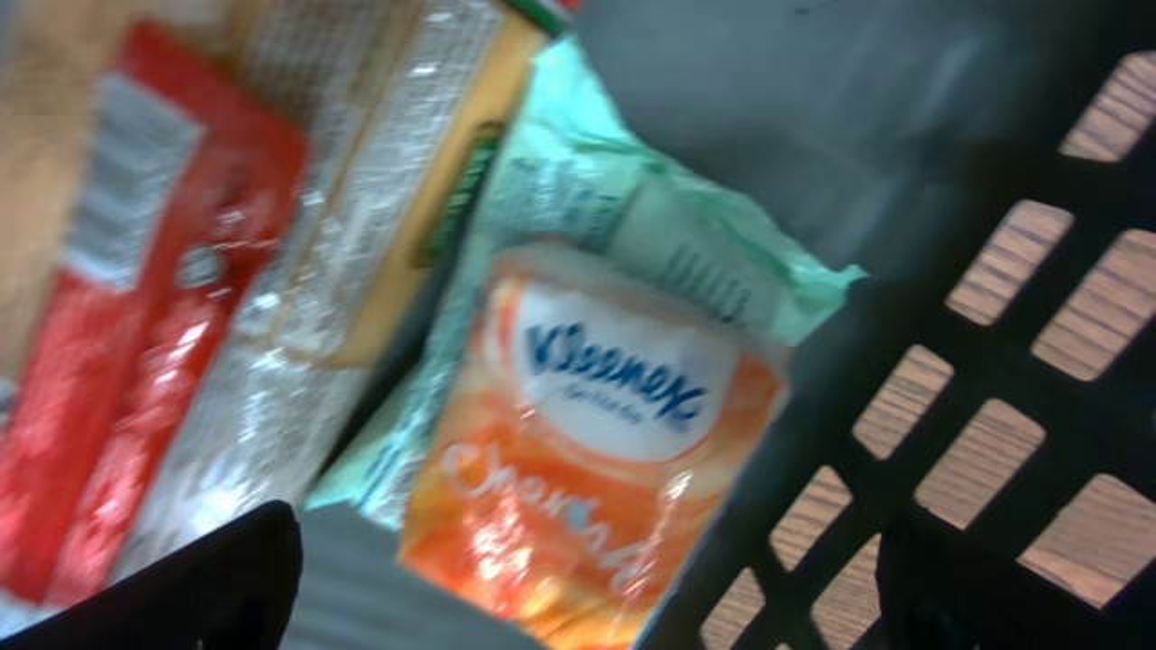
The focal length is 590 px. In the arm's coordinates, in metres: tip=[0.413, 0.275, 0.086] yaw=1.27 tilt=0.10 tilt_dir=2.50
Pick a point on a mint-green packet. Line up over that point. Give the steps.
Mint-green packet: pixel (584, 188)
Going straight down, the gripper lands at: (572, 485)
Offset right in the picture ≈ 0.003 m
Offset up in the picture ≈ 0.049 m
Picture right, in the arm's axes = (cos(yaw), sin(yaw)) = (cos(1.27), sin(1.27)) = (0.296, 0.955)
Picture up, in the arm's axes = (-sin(yaw), cos(yaw)) = (-0.955, 0.296)
Move = offset right × picture right + offset up × picture up = 0.003 × (0.296, 0.955) + 0.049 × (-0.955, 0.296) = (-0.046, 0.017) m
New position = tip + move = (0.413, 0.275) + (-0.046, 0.017) = (0.367, 0.292) m
Distance to move = √((-0.046)² + 0.017²) = 0.049 m
Lined up before the move (within 0.02 m)? 0.049 ≥ 0.02, so no
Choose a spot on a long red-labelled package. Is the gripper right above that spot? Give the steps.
Long red-labelled package: pixel (183, 215)
Going straight down, the gripper lands at: (572, 485)
Offset right in the picture ≈ -0.063 m
Offset up in the picture ≈ 0.048 m
Picture right, in the arm's axes = (cos(yaw), sin(yaw)) = (cos(1.27), sin(1.27)) = (0.296, 0.955)
Picture up, in the arm's axes = (-sin(yaw), cos(yaw)) = (-0.955, 0.296)
Move = offset right × picture right + offset up × picture up = -0.063 × (0.296, 0.955) + 0.048 × (-0.955, 0.296) = (-0.064, -0.046) m
New position = tip + move = (0.413, 0.275) + (-0.064, -0.046) = (0.349, 0.229) m
Distance to move = √((-0.064)² + (-0.046)²) = 0.079 m
Lined up (within 0.02 m)? 0.079 ≥ 0.02, so no
